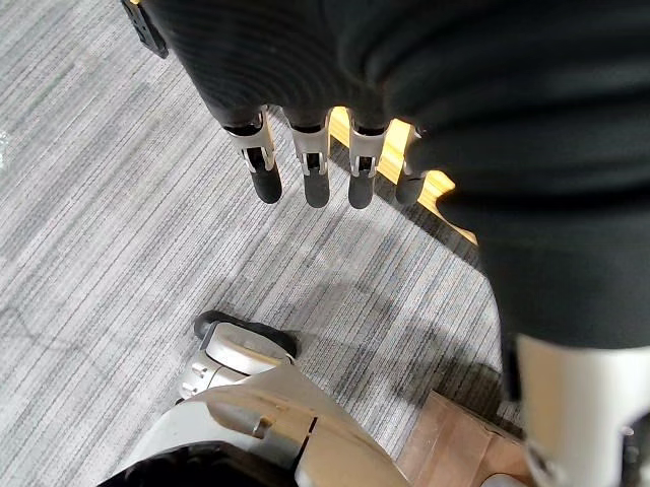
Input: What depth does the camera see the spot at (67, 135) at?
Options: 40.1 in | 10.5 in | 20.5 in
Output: 20.5 in
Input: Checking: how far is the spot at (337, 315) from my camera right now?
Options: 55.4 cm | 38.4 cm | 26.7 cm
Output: 55.4 cm
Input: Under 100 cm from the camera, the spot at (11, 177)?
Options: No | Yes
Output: Yes
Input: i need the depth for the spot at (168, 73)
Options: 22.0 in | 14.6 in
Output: 22.0 in
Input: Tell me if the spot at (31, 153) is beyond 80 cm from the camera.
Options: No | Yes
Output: No
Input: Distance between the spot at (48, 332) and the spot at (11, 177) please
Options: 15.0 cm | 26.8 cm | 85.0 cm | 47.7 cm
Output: 26.8 cm
